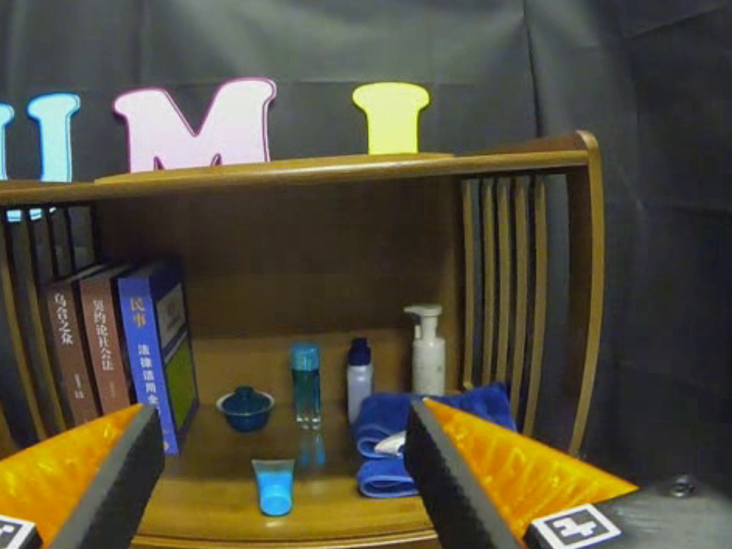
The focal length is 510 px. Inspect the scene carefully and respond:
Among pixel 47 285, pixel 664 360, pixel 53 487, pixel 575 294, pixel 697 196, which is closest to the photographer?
pixel 53 487

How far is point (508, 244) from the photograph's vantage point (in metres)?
0.567

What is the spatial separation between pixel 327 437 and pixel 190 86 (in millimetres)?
820

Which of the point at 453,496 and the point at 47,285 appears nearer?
the point at 453,496

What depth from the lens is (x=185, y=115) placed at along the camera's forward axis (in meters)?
0.948

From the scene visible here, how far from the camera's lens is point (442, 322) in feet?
2.446

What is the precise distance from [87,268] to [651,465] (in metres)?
1.163

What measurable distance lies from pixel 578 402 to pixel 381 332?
376 millimetres

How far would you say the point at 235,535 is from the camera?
42.6 cm

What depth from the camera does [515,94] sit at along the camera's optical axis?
43.00 inches

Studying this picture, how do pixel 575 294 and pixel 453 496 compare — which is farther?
pixel 575 294

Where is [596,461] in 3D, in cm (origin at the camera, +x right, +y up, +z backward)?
(57.8, -54.0, -109.0)

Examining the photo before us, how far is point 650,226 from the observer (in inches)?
36.23

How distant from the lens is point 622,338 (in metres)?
1.022

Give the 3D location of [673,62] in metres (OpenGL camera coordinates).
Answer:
(0.624, 0.431, -0.778)

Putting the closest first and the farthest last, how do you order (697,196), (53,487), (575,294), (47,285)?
(53,487)
(575,294)
(47,285)
(697,196)

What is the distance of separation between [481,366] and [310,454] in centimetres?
27.7

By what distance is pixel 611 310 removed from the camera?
1.048 metres

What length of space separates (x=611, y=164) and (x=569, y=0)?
0.483 m

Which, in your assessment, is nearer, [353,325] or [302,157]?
[353,325]

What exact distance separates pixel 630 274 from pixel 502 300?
0.564 meters

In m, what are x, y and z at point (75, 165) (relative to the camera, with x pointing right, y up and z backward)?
(-0.613, 0.252, -0.929)

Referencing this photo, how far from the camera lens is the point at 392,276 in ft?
2.397
